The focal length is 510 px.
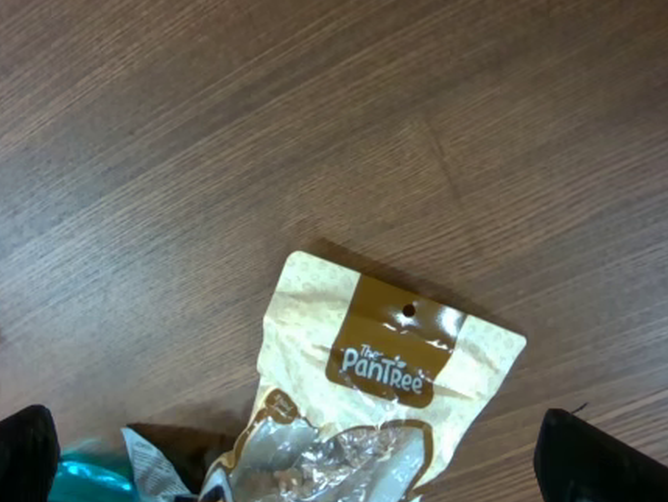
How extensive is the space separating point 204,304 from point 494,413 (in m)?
0.199

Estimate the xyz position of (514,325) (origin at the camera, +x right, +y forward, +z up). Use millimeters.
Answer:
(109, 317, -45)

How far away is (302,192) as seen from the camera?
0.304 metres

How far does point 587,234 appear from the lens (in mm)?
303

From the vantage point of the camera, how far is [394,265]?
312 millimetres

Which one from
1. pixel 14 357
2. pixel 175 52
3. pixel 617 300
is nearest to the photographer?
pixel 175 52

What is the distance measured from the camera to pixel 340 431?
0.305m

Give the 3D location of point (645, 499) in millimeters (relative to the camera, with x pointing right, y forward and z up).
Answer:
(41, 70, -33)

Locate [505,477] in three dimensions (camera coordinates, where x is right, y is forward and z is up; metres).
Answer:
(0.112, 0.342, -0.149)

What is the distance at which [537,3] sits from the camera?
0.275 m

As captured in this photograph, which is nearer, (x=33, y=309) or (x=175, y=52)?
(x=175, y=52)

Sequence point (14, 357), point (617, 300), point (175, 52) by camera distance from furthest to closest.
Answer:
point (14, 357)
point (617, 300)
point (175, 52)

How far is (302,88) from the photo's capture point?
290mm

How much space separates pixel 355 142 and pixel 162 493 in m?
0.252

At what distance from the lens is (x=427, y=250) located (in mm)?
309

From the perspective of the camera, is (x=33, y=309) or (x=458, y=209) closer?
(x=458, y=209)

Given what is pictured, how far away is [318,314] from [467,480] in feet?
0.527

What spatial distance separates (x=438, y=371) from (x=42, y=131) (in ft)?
0.932

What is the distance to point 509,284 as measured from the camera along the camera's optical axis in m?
0.312

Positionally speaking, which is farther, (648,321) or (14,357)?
(14,357)

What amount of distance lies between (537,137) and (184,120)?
8.05 inches

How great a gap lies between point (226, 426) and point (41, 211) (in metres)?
0.189

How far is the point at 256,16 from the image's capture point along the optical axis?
28.1cm
